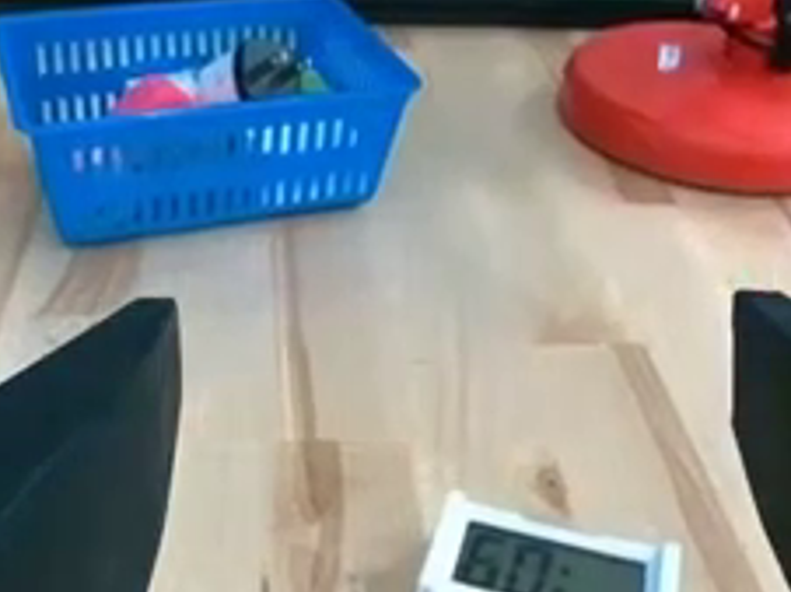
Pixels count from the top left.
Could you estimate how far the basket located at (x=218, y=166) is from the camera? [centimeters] 42.6 cm or so.
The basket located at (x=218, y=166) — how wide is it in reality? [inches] Just about 5.6 in.
